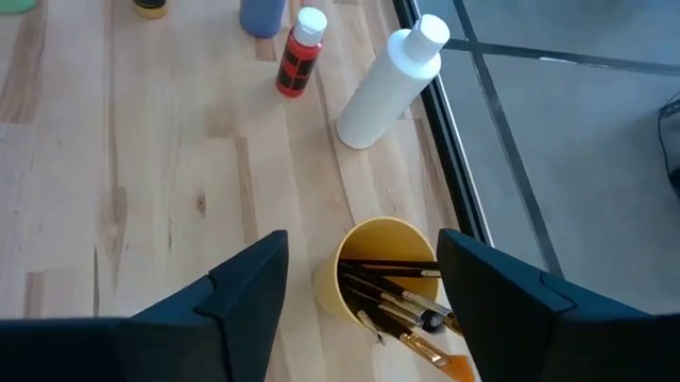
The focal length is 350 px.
Q: How far are the gripper fingertips from the yellow brush cup at (374,263)?
A: around 18.9 cm
